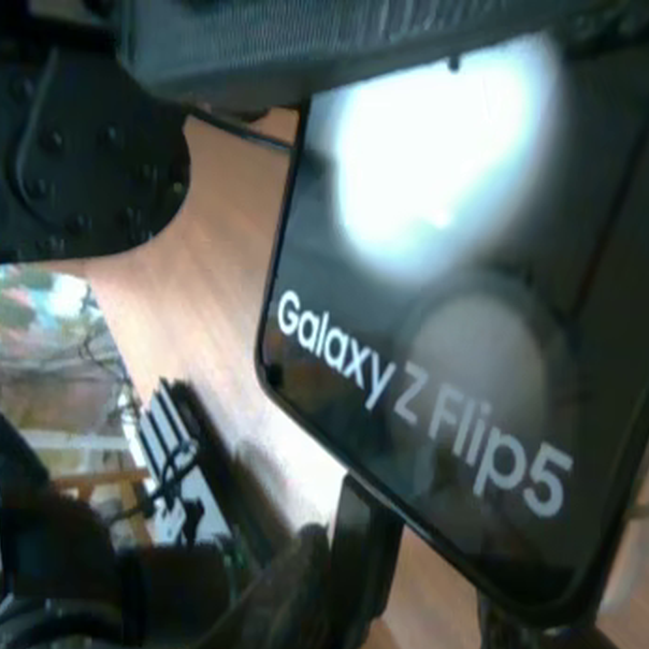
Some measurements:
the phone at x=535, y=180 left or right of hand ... right
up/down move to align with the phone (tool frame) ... up: 2 in
